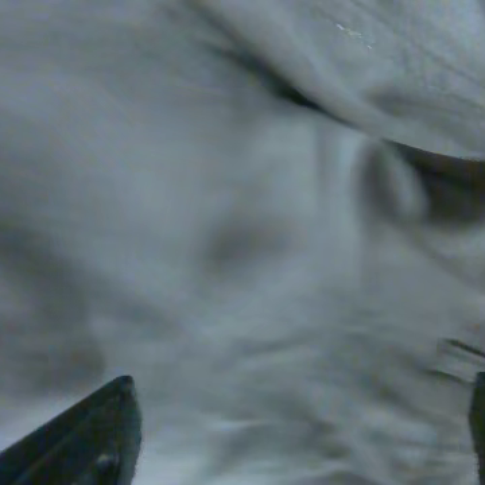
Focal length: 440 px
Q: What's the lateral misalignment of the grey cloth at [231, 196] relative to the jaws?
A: Should be 2 centimetres left.
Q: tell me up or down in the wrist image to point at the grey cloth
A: Nudge it up.
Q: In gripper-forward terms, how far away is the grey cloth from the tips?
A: Close to 4 centimetres.
